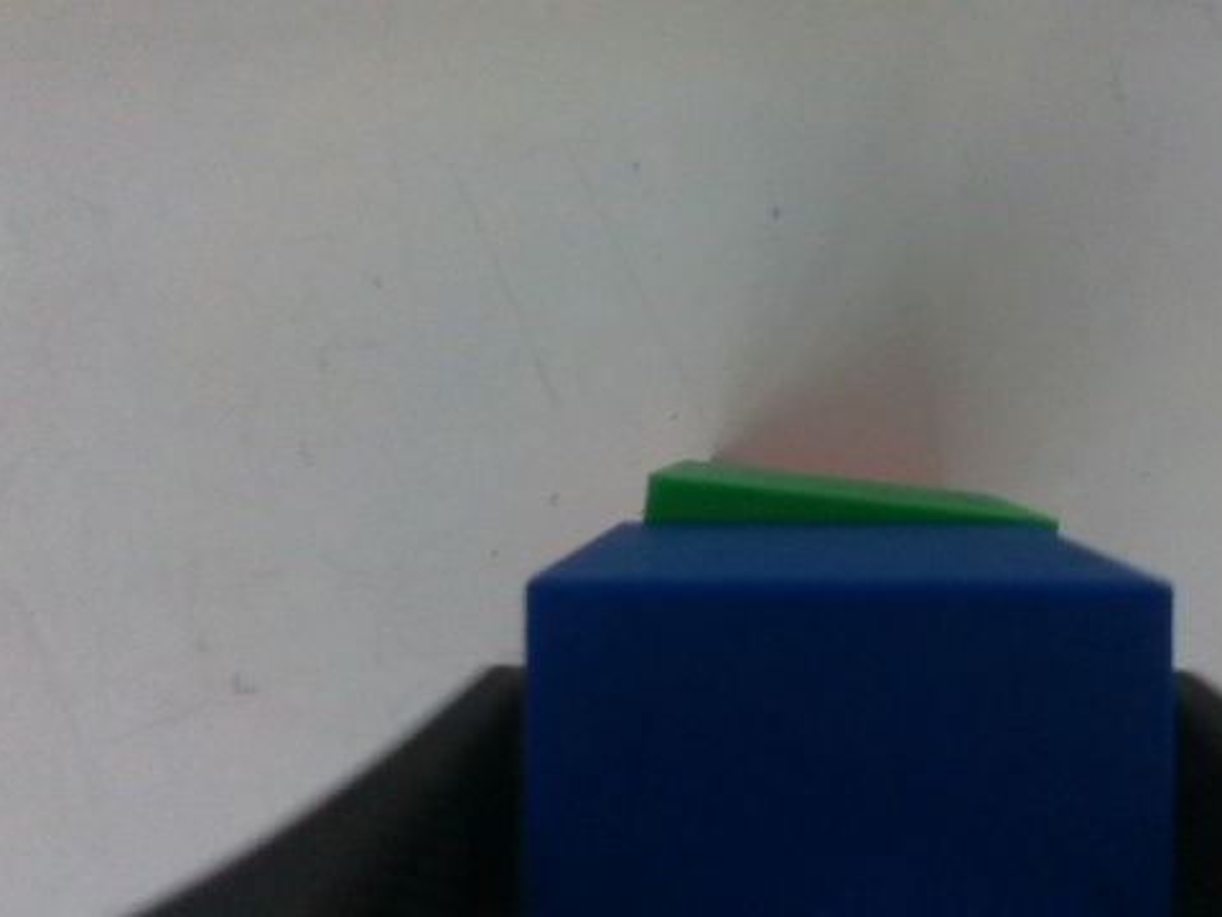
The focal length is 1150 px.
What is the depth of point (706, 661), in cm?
10.5
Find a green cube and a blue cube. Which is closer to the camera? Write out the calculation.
Green cube: at (841, 497), depth ≈ 21.4 cm
Blue cube: at (846, 742), depth ≈ 10.6 cm
Depths: 10.6 < 21.4
Closer: blue cube
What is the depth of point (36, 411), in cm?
22.7
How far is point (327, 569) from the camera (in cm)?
22.9
